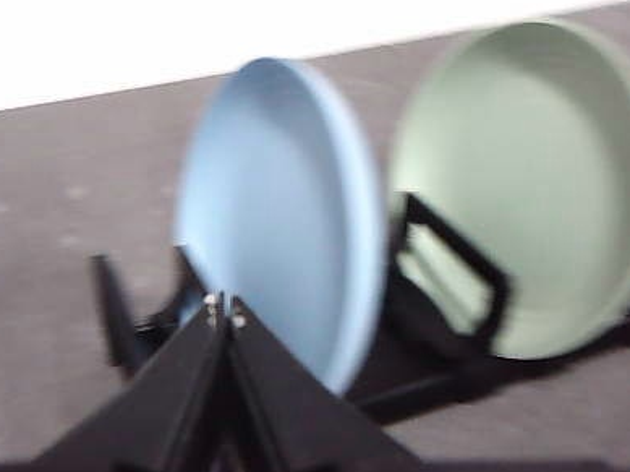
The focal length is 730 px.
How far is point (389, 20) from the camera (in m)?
0.871
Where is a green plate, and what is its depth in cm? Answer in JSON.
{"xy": [533, 140], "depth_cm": 45.3}
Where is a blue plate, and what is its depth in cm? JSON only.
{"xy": [279, 208], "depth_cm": 41.3}
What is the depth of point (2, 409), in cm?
43.0
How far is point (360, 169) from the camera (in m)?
0.316
